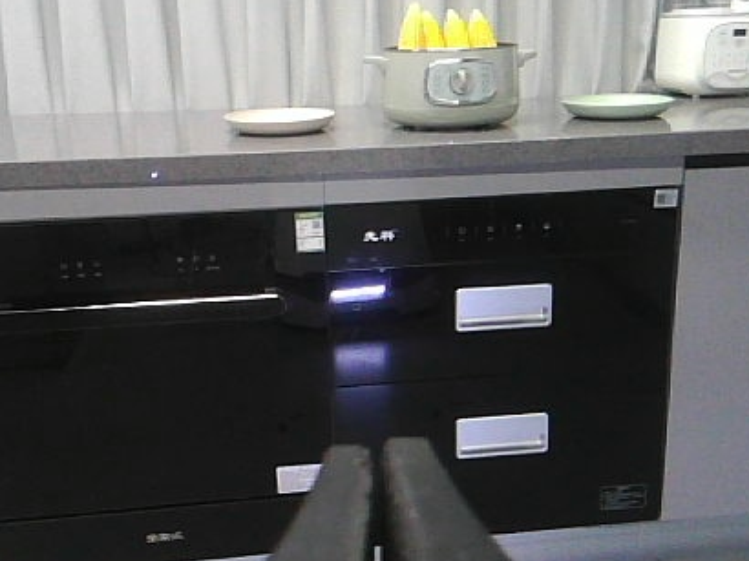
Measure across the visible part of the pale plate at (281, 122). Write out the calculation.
True size ≈ 17.6 cm
Endpoints: (227, 122), (331, 122)
Size in pixels = 331 − 227 = 104 px
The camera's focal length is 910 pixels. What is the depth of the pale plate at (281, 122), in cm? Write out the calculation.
Depth = focal length × true size ÷ size in pixels = 910 × 17.6 ÷ 104 = 154.0 cm
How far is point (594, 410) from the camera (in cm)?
158.8
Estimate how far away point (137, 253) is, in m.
1.405
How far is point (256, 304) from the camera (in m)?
1.432
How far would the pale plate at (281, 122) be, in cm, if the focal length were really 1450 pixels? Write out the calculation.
Depth = focal length × true size ÷ size in pixels = 1450 × 17.6 ÷ 104 = 245.4 cm
